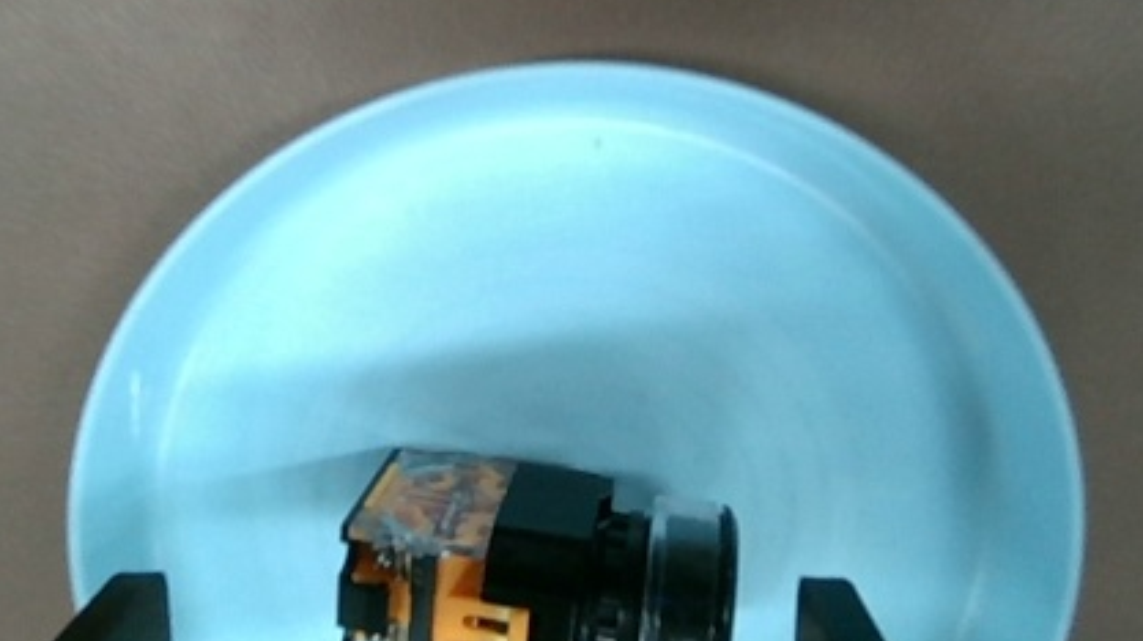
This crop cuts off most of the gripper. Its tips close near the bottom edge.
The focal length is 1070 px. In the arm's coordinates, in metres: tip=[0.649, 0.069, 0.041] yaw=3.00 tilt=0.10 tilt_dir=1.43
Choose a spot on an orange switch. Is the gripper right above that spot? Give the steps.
Orange switch: at (533, 571)
Where the gripper would land: (485, 603)
Error right in the image ≈ 0.008 m
Error up in the image ≈ 0.004 m
Image right, in the arm's axes = (cos(yaw), sin(yaw)) = (cos(3.00), sin(3.00)) = (-0.990, 0.141)
Image up, in the arm's axes = (-sin(yaw), cos(yaw)) = (-0.141, -0.990)
Move = error right × image right + error up × image up = 0.008 × (-0.990, 0.141) + 0.004 × (-0.141, -0.990) = (-0.008, -0.003) m
Goal = tip + move = (0.649, 0.069) + (-0.008, -0.003) = (0.641, 0.066) m
Length of the move = √((-0.008)² + (-0.003)²) = 0.009 m
Lined up (within 0.02 m)? 0.009 < 0.02, so yes
